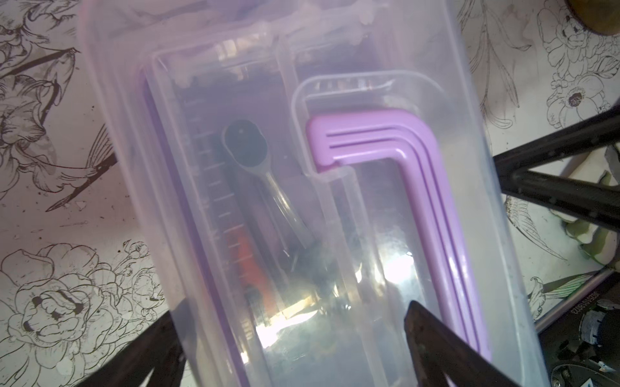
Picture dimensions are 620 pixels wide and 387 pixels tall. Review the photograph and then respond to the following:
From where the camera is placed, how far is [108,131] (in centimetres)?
17.9

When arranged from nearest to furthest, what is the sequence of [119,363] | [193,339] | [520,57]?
[119,363]
[193,339]
[520,57]

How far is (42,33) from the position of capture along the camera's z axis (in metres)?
0.17

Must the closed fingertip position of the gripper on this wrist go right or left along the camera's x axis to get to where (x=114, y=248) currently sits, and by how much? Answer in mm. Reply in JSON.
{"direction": "left", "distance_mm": 153}

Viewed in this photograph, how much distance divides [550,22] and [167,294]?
50.3cm

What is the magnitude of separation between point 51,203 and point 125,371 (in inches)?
7.38

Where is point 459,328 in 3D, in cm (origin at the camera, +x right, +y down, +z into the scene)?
(9.8, 8.0, 13.4)

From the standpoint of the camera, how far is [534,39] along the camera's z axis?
0.26 m

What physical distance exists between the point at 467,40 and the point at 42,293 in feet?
1.51

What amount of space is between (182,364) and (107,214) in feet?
0.50

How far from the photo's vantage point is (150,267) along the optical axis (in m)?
0.18

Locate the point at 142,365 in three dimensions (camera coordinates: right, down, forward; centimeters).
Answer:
(-4.8, 5.1, 6.7)

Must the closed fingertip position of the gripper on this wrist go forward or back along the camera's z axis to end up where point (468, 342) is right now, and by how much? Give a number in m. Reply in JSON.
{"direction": "forward", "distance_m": 0.040}

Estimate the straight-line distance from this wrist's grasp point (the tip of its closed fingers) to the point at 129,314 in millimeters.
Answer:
173

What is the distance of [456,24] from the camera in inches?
9.39

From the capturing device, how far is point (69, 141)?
173mm

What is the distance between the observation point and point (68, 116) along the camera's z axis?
173 millimetres

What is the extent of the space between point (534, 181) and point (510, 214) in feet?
0.53

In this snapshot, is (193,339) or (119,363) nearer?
(119,363)

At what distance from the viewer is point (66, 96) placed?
0.17 m

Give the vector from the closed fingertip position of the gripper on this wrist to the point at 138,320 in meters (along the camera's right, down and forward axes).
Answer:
(-0.136, 0.053, 0.088)

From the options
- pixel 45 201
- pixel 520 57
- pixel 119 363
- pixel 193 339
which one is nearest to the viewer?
pixel 119 363

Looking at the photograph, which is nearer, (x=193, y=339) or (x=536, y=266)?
(x=193, y=339)

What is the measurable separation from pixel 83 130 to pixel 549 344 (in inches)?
20.40

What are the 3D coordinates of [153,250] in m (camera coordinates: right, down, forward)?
(-0.124, 0.048, 0.185)

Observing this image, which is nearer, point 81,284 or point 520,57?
point 81,284

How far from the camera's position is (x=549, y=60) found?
0.26 metres
